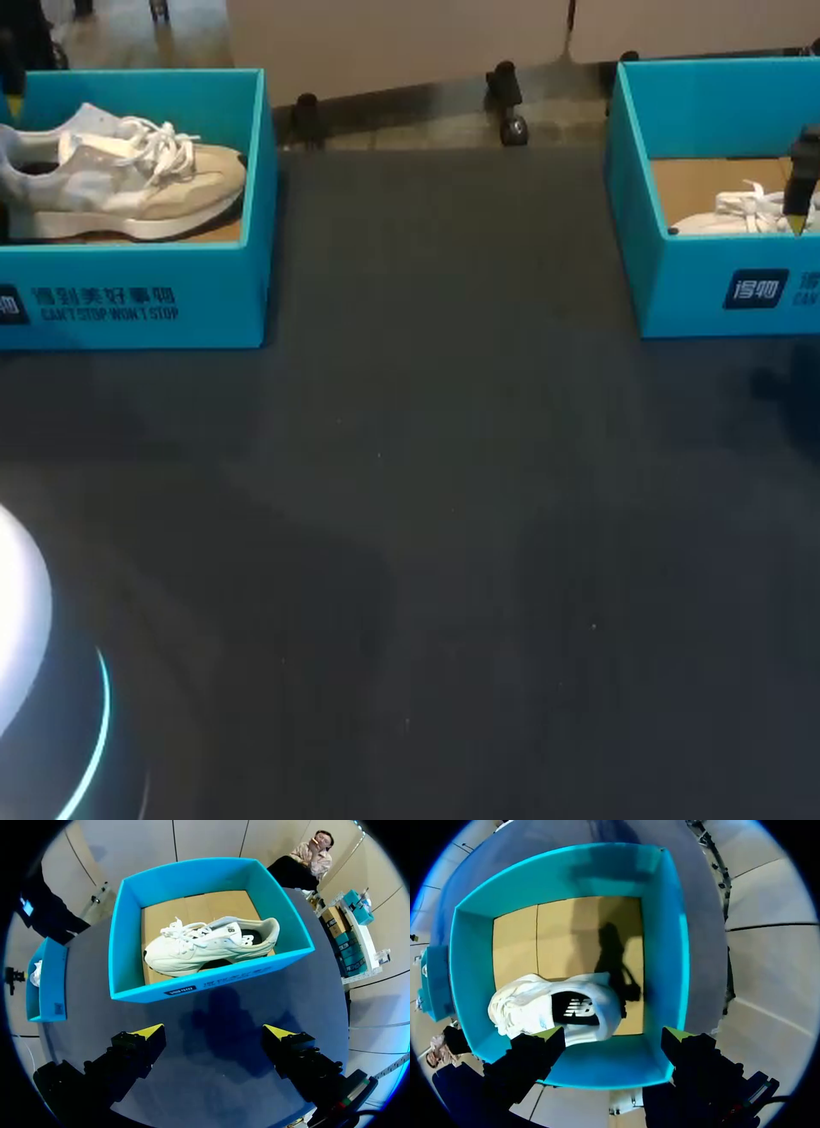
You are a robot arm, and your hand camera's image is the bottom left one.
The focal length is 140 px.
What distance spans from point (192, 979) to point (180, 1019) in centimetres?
15.8

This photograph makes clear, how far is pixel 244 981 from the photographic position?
328 mm

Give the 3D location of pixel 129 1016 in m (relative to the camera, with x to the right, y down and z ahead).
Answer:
(-0.217, 0.100, 0.288)

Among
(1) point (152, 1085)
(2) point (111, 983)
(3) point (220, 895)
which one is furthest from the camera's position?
(3) point (220, 895)

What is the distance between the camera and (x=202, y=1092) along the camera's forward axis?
25.9 centimetres

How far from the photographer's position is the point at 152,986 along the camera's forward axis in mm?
171

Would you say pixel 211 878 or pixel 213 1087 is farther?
pixel 211 878

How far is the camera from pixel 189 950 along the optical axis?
0.788ft

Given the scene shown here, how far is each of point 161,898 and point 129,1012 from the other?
0.339 m

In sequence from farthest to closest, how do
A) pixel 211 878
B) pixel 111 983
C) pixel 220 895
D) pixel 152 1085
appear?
pixel 220 895 → pixel 211 878 → pixel 152 1085 → pixel 111 983

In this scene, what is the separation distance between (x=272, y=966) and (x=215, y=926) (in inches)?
5.35

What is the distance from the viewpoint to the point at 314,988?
34.1cm

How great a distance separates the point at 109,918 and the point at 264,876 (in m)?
0.519

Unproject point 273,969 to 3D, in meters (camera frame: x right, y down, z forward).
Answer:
(0.137, -0.020, 0.289)

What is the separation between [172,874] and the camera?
0.264 metres

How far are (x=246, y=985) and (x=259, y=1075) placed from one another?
252 millimetres

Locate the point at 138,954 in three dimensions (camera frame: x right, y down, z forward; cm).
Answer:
(-18.9, -5.9, 29.8)

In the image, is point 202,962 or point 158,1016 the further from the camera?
point 158,1016

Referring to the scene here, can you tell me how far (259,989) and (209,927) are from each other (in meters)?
0.194

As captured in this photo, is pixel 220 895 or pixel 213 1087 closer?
pixel 213 1087

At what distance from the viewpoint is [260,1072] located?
0.919 feet

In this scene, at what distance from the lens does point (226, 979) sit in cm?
24.6

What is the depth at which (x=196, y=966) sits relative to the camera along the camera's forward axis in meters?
0.276
